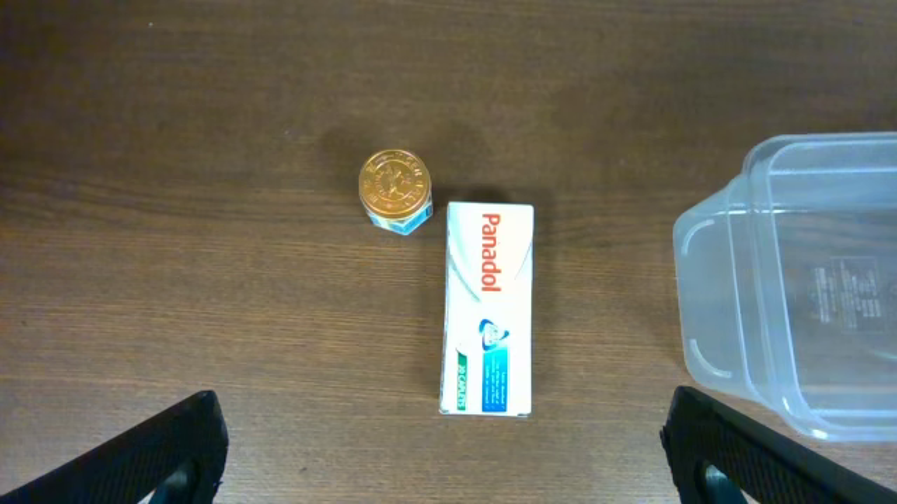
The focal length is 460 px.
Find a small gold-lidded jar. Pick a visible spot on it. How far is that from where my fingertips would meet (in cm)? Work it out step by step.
Where the fingertips would meet: at (445, 414), depth: about 9.5 cm
Small gold-lidded jar: at (394, 179), depth: about 24.9 cm
Forward = object depth - fingertip depth = 24.9 - 9.5 = 15.4 cm
Right of the fingertips: about -2.9 cm
Down from the fingertips: about -7.4 cm
Distance = sqrt(forward^2 + right^2 + down^2) = sqrt(15.4^2 + (-2.9)^2 + (-7.4)^2) = 17.3 cm
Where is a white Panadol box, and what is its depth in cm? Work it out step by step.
Position in the image: (487, 350)
Edges: (485, 413), (488, 204)
Size in pixels = sqrt((488 - 485)^2 + (413 - 204)^2) = 209 px
Actual size: about 11.8 cm
Distance from the camera = focal length * actual size / size in pixels = 460 * 11.8 / 209 = 26.0 cm
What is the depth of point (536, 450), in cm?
27.3
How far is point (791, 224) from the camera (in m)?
0.30
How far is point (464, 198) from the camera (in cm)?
30.1
